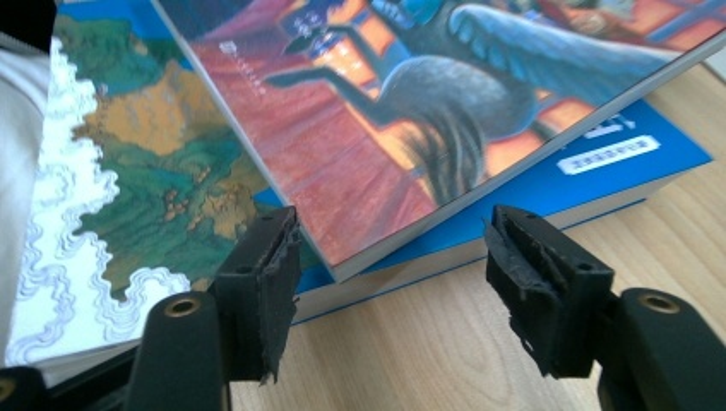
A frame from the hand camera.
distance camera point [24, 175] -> Around 16.1 cm
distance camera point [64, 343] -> Around 9.3 cm
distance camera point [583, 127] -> Around 13.9 cm
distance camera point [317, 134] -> Around 12.2 cm
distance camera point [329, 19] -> Around 15.2 cm
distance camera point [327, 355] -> Around 13.6 cm
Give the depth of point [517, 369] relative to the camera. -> Around 13.9 cm
